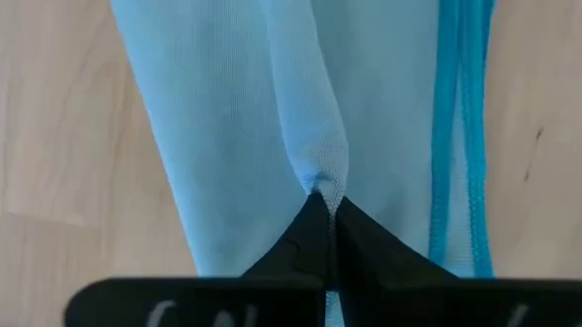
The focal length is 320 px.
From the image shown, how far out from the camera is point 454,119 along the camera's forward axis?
121mm

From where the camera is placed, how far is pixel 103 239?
136 mm

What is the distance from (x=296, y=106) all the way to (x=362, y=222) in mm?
51

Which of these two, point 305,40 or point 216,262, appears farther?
point 216,262

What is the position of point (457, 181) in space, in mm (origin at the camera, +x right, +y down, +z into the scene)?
(65, 7, 124)

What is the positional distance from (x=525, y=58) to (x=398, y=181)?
6.6 centimetres

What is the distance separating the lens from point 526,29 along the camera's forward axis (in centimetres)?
11.5

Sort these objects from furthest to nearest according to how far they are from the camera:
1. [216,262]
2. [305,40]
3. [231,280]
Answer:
[216,262], [305,40], [231,280]

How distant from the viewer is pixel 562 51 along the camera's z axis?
11.6 centimetres

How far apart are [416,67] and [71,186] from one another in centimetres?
14.4

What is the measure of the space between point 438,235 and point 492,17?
85 millimetres

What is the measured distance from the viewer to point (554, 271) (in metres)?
0.131

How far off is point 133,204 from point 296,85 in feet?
0.268

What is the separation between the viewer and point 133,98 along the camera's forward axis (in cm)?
12.5

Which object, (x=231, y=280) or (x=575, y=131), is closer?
(x=231, y=280)

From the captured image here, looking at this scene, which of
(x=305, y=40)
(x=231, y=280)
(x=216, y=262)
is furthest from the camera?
(x=216, y=262)

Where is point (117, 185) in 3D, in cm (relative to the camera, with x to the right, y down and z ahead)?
(-7.0, 0.9, 13.2)

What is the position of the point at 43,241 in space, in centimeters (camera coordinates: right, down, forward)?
(-10.3, 3.2, 13.7)

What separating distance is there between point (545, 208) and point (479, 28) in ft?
0.253

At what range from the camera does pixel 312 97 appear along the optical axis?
115mm

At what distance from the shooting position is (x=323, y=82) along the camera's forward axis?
0.115m

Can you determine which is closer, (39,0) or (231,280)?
(231,280)

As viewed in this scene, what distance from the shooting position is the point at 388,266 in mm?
62
